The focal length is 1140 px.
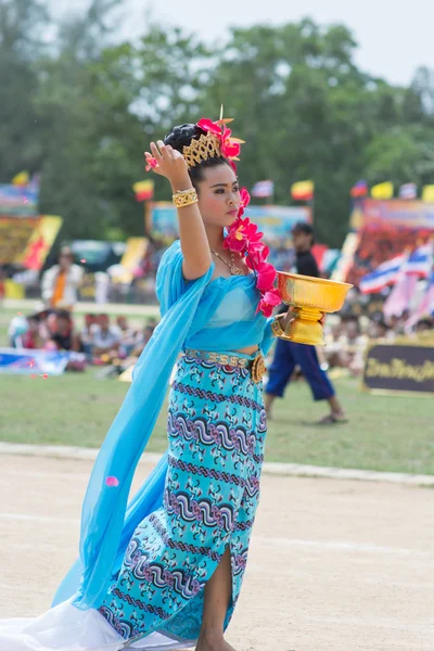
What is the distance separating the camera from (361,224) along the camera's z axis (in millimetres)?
37906

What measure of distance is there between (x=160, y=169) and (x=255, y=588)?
217 cm

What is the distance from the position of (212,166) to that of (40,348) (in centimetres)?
1296

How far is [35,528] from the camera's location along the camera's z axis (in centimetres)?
607

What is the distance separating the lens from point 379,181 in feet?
215

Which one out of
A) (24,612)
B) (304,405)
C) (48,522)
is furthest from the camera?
(304,405)

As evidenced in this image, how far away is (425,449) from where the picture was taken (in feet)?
32.2

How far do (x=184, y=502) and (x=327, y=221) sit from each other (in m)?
59.4

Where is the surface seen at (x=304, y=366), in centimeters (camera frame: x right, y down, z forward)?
(84, 39, 1092)

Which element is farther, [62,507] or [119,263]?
[119,263]

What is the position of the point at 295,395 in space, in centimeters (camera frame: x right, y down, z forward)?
(101, 89, 1459)

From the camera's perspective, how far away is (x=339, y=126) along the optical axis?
63.2 m

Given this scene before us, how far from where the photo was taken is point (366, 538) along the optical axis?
6238 millimetres

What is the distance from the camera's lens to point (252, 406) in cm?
408

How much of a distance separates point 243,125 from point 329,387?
5414cm

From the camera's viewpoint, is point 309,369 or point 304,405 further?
point 304,405

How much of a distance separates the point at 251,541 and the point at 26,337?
36.7 ft

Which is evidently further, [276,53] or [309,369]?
[276,53]

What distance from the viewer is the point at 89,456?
8.55 meters

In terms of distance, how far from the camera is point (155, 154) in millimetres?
3764

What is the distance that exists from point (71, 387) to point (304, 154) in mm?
50554

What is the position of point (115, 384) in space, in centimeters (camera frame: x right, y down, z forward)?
(-132, 77, 1486)

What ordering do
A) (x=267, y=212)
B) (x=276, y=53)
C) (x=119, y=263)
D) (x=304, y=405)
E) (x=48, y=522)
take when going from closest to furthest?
1. (x=48, y=522)
2. (x=304, y=405)
3. (x=267, y=212)
4. (x=119, y=263)
5. (x=276, y=53)
